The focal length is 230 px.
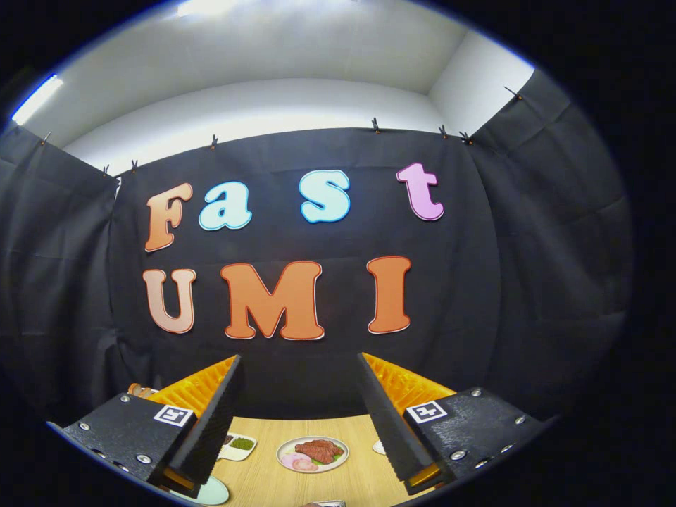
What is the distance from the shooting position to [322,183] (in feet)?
2.849

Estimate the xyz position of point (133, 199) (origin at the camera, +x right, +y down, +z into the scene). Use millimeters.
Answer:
(-1048, -351, 825)

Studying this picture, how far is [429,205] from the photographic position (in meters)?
0.872

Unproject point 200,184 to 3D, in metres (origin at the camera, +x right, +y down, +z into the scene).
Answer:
(-0.600, -0.370, 0.858)

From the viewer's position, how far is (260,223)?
83.0cm

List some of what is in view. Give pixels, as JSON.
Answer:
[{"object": "wooden table", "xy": [266, 475]}, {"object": "pale green plate", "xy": [210, 493]}, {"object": "small white dish", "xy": [238, 445]}, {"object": "round plate", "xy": [312, 453]}]

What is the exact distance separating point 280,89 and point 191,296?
1.408 meters

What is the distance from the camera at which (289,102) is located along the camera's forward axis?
3.316ft

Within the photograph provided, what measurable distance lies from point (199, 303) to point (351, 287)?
1.934ft

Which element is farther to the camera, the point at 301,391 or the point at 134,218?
the point at 134,218

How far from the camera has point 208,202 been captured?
0.843m

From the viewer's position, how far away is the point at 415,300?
804 mm

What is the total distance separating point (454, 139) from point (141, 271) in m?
1.706

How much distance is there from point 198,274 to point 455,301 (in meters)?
1.016

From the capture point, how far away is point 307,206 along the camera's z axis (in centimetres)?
84.8

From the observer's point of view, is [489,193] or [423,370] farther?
[489,193]

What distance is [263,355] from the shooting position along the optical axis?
0.745m

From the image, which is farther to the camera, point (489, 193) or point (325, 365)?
point (489, 193)
